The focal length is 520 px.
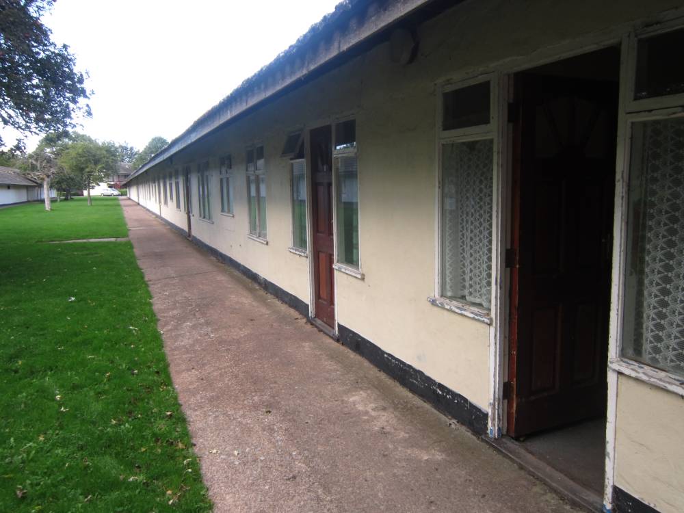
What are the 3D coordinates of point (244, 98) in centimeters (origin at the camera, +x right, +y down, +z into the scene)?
(-114, -185, 608)

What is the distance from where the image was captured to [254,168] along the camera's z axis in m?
9.16

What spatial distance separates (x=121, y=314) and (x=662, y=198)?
6703 millimetres

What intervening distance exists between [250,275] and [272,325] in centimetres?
340

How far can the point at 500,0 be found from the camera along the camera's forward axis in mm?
3303

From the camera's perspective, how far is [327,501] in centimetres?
305

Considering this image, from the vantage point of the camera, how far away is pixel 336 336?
6137 millimetres

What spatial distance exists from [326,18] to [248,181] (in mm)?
6260

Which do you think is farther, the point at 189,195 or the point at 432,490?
the point at 189,195

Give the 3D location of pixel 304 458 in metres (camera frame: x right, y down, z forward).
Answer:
(-0.25, 1.37, 3.52)

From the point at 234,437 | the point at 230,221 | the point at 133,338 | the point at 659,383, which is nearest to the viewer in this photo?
the point at 659,383

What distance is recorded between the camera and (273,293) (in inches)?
341

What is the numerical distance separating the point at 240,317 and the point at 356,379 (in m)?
2.84

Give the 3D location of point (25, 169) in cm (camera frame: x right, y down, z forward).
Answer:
(-2862, -783, 4697)

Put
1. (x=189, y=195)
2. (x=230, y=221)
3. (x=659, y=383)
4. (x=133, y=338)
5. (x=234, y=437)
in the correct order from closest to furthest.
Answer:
1. (x=659, y=383)
2. (x=234, y=437)
3. (x=133, y=338)
4. (x=230, y=221)
5. (x=189, y=195)

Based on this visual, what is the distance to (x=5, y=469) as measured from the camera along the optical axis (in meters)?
3.26

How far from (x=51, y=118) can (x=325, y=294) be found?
836cm

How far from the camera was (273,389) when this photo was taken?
4.73 metres

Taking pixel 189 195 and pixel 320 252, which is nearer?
pixel 320 252

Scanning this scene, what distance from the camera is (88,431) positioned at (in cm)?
378

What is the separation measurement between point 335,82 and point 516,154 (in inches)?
114

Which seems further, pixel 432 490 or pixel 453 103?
pixel 453 103

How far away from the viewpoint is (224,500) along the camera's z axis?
3064mm
